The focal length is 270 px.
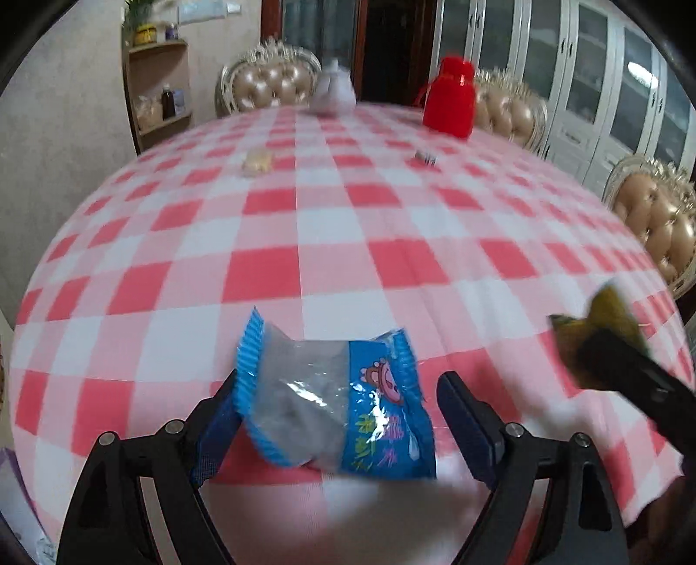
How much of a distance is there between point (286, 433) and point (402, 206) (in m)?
0.229

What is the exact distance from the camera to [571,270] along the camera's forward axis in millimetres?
208

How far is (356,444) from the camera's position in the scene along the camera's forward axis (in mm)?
90

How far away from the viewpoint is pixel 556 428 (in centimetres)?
10.6

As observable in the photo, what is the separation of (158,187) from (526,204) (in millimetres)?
525

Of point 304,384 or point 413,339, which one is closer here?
point 304,384

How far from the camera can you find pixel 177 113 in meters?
0.720

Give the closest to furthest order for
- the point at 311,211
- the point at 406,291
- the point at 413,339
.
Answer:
the point at 413,339 < the point at 406,291 < the point at 311,211

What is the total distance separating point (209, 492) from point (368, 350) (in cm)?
9.9

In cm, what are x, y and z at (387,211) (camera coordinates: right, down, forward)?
(4.2, -8.4, 24.2)

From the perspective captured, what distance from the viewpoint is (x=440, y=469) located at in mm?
99

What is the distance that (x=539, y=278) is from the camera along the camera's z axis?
0.194 m

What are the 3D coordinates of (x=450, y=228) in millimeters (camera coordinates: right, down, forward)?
(101, -67, 231)

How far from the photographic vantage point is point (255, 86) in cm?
89.8

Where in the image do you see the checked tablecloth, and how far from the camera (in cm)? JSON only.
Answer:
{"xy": [348, 226], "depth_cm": 21.9}

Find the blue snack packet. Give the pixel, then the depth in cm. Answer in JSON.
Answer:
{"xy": [335, 400], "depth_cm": 9.6}

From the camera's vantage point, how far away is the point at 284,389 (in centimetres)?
9.9

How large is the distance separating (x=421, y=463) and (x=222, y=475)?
0.087 metres

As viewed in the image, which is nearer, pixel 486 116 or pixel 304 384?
pixel 304 384
